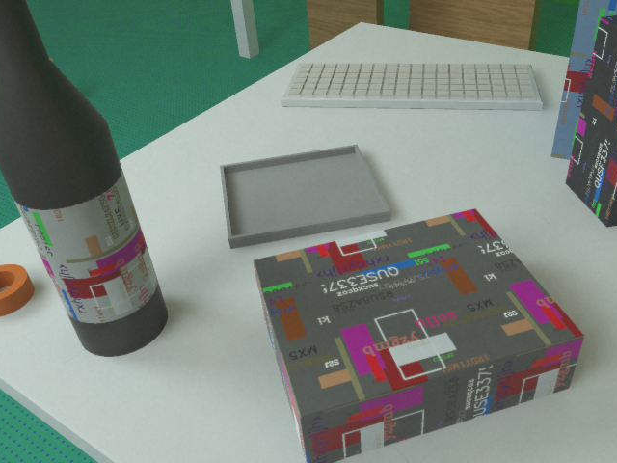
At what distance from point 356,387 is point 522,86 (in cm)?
58.7

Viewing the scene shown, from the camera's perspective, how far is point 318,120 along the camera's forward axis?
81.6 centimetres

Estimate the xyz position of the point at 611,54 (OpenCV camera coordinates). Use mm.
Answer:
(276, -162, 531)

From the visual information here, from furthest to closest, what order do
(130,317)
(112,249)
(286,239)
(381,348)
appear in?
(286,239) → (130,317) → (112,249) → (381,348)

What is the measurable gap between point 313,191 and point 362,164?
7.2 centimetres

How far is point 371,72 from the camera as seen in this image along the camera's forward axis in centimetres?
89.5

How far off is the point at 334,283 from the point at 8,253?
0.369 meters

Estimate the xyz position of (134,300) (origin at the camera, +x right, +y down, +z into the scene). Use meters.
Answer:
(-0.138, 0.055, 0.484)

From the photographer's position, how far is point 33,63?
381 mm

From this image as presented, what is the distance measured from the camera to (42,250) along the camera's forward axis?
17.52 inches

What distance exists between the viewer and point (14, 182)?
1.339 ft

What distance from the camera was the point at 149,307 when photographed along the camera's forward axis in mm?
502

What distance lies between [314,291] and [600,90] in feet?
1.124

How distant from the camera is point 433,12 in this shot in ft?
8.867

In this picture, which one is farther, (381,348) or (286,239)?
(286,239)

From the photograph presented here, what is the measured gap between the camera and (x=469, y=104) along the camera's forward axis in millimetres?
801

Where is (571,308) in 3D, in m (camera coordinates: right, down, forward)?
(0.226, 0.066, 0.503)

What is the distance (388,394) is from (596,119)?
36.8cm

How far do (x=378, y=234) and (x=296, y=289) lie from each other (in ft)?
0.304

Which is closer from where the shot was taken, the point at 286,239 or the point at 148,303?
the point at 148,303

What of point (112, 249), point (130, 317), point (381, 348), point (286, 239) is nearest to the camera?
point (381, 348)

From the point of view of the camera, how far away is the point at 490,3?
252.3 cm
